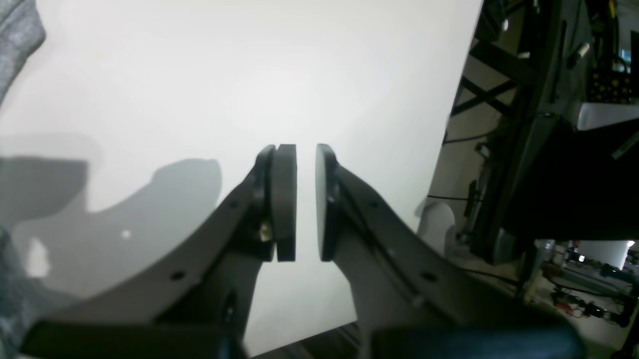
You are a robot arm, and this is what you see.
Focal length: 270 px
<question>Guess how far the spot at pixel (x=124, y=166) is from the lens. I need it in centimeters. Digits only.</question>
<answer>16</answer>
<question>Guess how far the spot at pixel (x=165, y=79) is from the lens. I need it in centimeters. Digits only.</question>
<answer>16</answer>
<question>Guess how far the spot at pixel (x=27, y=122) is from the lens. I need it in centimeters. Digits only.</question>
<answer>13</answer>
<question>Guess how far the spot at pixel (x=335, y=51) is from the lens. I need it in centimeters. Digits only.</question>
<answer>23</answer>
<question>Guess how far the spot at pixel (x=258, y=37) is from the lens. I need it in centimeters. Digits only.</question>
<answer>19</answer>
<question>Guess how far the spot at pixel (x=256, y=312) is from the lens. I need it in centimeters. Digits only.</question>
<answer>25</answer>
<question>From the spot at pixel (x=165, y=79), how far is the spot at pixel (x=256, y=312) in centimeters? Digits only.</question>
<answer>21</answer>
